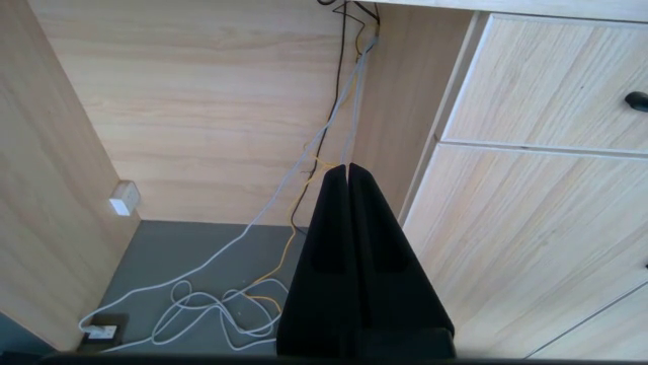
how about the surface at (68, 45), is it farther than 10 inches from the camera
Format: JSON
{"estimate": true}
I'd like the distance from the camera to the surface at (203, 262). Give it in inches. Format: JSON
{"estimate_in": 43.3}
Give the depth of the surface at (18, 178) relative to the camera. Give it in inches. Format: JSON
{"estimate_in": 28.1}
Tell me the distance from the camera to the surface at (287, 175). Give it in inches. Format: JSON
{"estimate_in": 39.8}
